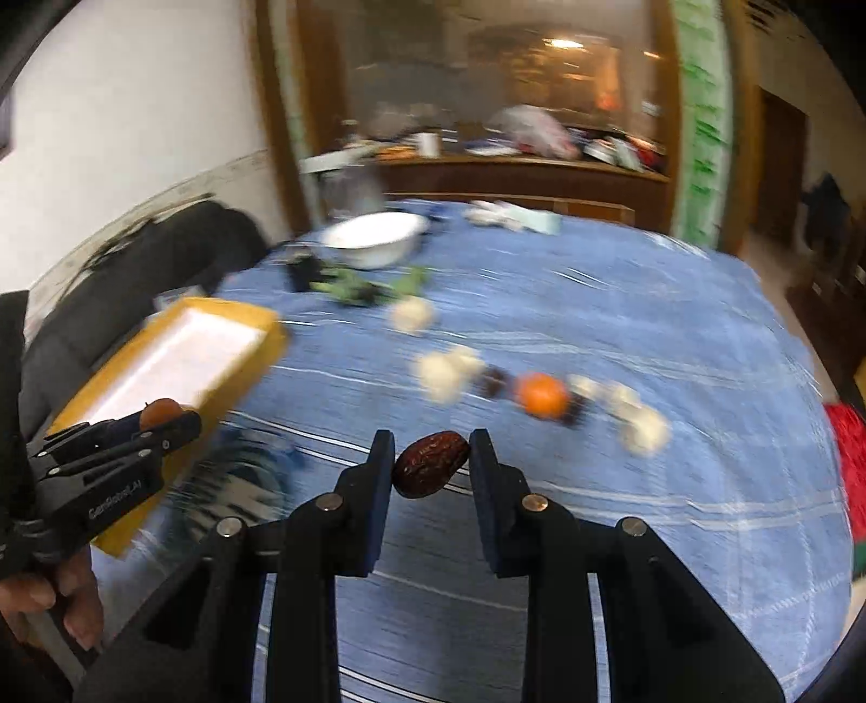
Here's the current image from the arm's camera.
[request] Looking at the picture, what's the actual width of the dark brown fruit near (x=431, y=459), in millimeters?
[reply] 19 millimeters.
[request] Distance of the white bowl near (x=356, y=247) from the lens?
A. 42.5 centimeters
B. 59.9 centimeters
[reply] A
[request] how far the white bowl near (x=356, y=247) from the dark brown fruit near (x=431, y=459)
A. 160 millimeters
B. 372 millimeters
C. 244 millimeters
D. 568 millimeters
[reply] B
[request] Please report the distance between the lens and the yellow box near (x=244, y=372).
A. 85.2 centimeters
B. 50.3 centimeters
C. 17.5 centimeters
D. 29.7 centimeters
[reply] D
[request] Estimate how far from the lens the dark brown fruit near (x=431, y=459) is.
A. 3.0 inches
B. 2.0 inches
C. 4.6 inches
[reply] C
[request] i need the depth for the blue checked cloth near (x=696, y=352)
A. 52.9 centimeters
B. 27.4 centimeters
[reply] B
